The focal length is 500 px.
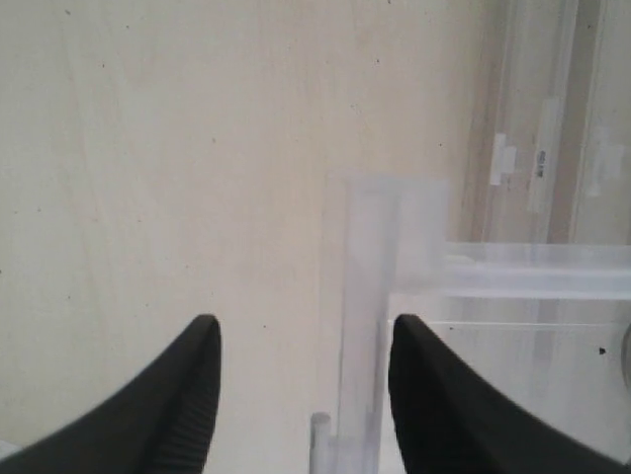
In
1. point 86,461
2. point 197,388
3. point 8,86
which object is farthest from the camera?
point 8,86

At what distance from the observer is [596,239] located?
0.316 meters

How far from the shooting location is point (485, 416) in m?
0.078

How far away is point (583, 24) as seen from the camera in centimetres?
28.4

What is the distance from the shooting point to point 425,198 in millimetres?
314

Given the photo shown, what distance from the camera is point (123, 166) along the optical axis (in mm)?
276

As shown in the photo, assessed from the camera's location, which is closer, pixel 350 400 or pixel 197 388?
pixel 197 388

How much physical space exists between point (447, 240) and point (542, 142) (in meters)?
0.081

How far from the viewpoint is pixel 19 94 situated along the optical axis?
26.0 centimetres

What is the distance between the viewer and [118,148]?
27.4 centimetres

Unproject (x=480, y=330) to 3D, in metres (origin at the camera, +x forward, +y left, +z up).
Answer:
(0.317, -0.104, -0.058)

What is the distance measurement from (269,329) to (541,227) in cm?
18.1

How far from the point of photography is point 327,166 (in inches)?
11.78

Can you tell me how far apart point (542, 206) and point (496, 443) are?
271mm

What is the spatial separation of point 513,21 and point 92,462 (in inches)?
12.57

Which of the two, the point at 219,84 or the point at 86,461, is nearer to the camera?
the point at 86,461

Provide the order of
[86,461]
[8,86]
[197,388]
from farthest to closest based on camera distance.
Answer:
[8,86]
[197,388]
[86,461]

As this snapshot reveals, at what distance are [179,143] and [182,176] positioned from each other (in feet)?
0.062

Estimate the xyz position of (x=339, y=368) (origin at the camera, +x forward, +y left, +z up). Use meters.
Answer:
(0.321, -0.015, -0.083)

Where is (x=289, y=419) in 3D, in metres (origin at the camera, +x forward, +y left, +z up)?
(0.318, 0.016, -0.114)

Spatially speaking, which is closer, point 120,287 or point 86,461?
point 86,461

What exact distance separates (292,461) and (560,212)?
0.750 ft

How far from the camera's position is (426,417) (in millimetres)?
90
